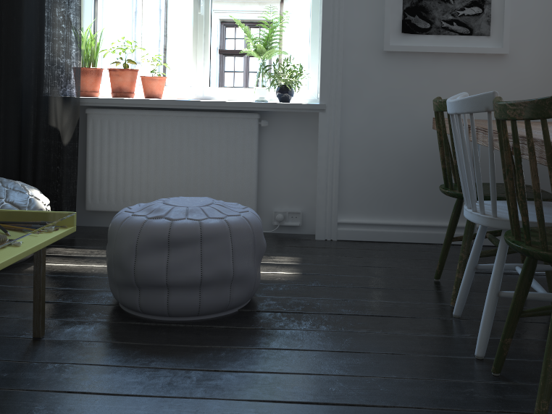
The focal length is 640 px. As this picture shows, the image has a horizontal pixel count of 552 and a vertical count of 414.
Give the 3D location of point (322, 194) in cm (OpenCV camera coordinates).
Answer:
(26, -7, 361)

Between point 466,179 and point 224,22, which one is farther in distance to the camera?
point 224,22

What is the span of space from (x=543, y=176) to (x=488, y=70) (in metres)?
0.67

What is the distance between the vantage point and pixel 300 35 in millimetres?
3968

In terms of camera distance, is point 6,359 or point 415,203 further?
point 415,203

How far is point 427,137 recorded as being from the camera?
3.53 metres

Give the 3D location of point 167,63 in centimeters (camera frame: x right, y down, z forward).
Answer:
(-70, -93, 408)

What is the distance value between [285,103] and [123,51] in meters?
1.13

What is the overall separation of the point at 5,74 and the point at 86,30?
529mm

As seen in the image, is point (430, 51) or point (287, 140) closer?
point (430, 51)

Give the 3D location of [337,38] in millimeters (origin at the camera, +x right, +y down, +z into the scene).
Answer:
(339, -934, 3458)

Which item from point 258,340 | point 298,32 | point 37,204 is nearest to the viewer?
point 258,340

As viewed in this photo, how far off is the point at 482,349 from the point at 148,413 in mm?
1024

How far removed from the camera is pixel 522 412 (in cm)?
173

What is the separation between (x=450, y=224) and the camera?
280 cm

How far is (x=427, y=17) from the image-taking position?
11.2 ft

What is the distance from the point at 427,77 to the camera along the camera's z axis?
3.47 m

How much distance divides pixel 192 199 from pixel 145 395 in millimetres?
940

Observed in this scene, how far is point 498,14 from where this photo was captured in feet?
11.1

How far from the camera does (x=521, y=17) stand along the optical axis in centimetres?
337

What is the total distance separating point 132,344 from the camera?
7.07 ft

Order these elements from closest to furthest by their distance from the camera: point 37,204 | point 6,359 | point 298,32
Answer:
point 6,359 < point 37,204 < point 298,32

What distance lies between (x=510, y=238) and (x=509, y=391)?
0.45m
